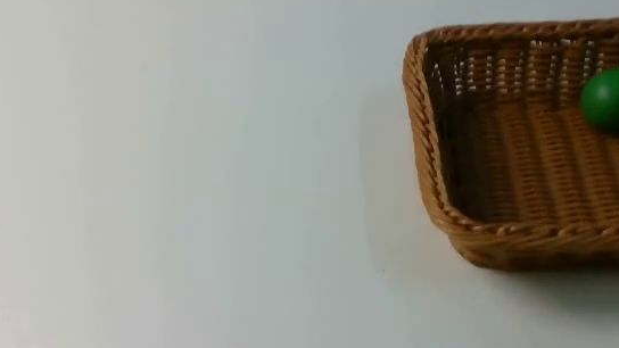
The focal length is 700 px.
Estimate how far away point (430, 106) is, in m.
0.49
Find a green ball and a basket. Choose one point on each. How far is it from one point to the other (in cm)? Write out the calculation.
Green ball: pixel (615, 96), depth ≈ 50.9 cm
Basket: pixel (528, 189), depth ≈ 49.7 cm
Difference across the image ≈ 9.5 cm
Depth difference = 50.9 - 49.7 = 1.2 cm
Straight-line distance = sqrt(difference across the image^2 + depth difference^2) = sqrt(9.5^2 + 1.2^2) = 9.6 cm
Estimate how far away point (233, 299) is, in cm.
46.4
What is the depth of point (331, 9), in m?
0.65
